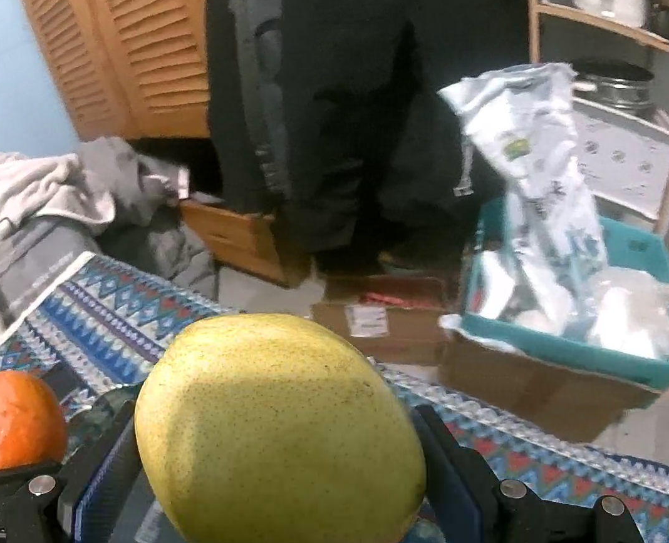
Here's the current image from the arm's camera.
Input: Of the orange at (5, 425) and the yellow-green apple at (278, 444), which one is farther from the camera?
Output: the orange
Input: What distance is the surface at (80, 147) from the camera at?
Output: 79.1 centimeters
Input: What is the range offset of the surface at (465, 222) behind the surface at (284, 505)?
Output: 50.8 centimeters
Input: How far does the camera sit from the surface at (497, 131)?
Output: 41.0 centimeters
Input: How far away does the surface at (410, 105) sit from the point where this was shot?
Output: 52.2 centimeters
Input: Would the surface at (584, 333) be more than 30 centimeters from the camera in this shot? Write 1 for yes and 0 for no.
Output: 1
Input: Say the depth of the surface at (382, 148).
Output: 56.9 centimeters
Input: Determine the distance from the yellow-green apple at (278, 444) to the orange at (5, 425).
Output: 11.9 centimeters
